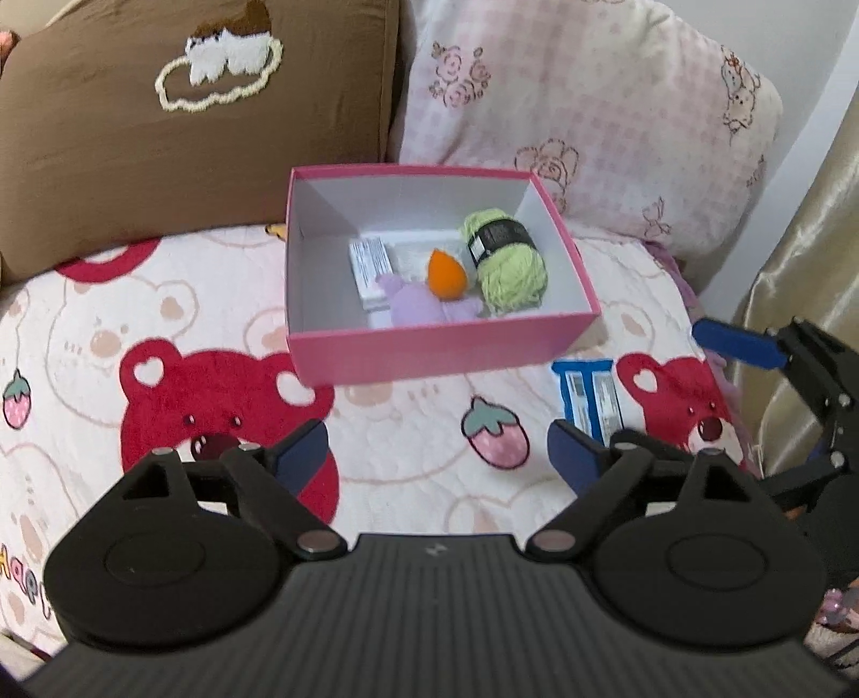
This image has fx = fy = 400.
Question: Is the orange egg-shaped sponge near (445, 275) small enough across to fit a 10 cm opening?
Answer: yes

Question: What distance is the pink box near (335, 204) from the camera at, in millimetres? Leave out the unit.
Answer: 445

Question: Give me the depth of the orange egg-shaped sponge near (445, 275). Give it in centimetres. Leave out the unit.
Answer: 41.0

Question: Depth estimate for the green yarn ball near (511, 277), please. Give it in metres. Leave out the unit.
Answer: 0.431

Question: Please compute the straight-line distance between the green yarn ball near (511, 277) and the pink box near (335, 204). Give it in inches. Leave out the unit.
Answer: 8.6

